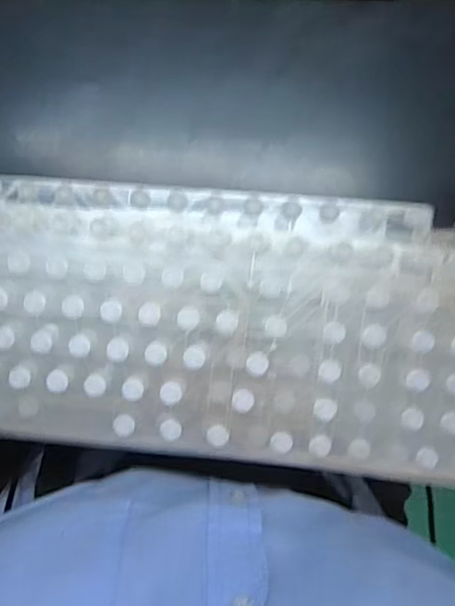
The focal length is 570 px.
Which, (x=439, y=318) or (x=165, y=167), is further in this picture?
(x=165, y=167)

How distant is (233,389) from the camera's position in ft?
0.913

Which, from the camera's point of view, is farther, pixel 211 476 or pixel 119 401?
pixel 211 476

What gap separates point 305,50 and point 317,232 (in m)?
0.119

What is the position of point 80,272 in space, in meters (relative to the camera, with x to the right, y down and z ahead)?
(-0.073, -0.015, 0.274)

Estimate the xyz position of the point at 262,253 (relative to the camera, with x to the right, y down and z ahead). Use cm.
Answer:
(1.6, -2.3, 27.6)

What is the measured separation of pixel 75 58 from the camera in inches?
13.22

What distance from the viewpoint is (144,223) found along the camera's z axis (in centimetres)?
27.5

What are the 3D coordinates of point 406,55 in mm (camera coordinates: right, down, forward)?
(101, -142, 340)

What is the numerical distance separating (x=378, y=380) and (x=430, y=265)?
6.1cm

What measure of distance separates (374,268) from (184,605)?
175 millimetres

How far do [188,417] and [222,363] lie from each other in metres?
0.032

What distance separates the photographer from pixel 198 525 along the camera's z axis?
11.24 inches

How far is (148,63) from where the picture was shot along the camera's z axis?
1.104 ft

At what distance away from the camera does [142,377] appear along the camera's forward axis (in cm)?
27.7

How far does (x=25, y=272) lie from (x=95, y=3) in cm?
17.4

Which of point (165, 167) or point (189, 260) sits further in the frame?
point (165, 167)

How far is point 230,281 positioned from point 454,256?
110mm

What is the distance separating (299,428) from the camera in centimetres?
28.2

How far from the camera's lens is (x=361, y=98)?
0.339 meters

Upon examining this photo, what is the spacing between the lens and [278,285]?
0.908 feet
